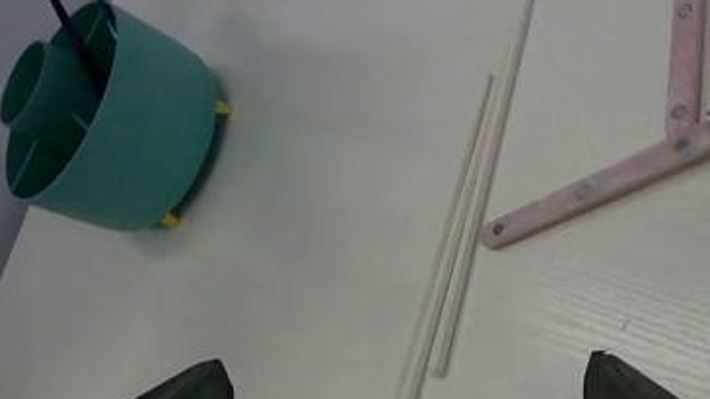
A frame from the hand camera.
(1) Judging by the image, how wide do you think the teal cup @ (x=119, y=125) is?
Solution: Roughly 146 millimetres.
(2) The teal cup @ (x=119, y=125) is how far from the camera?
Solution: The teal cup @ (x=119, y=125) sits about 474 millimetres away.
